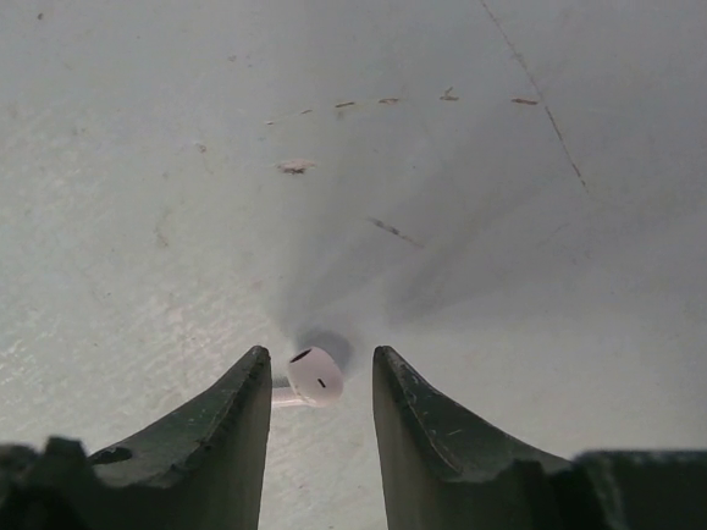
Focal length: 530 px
The range from the camera to the small white earbud at (315, 375) is 6 inches.
